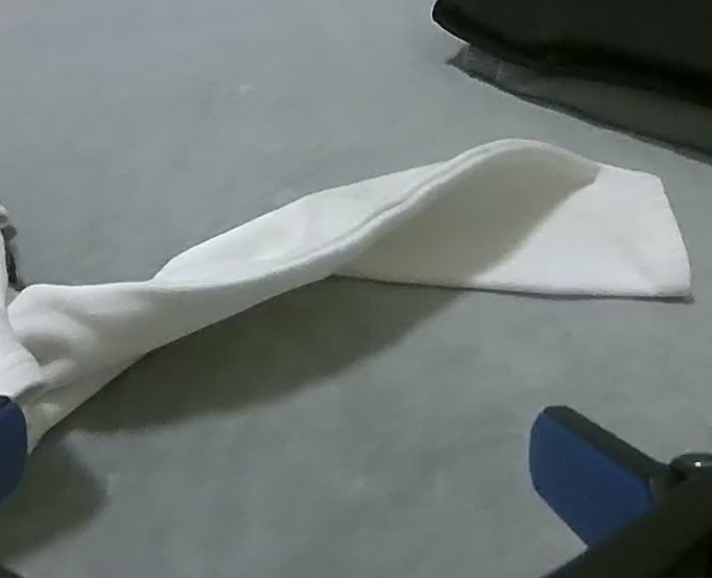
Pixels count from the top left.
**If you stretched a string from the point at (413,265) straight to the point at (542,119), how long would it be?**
That's roughly 16.0 cm.

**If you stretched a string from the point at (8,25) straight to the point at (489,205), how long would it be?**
That's roughly 37.6 cm.

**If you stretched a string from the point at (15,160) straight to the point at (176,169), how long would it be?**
That's roughly 8.7 cm.

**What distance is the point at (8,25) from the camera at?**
Its depth is about 48.8 cm.

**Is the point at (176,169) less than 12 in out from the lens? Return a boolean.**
False

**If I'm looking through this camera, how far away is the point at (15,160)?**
It's roughly 36.6 cm from the lens.

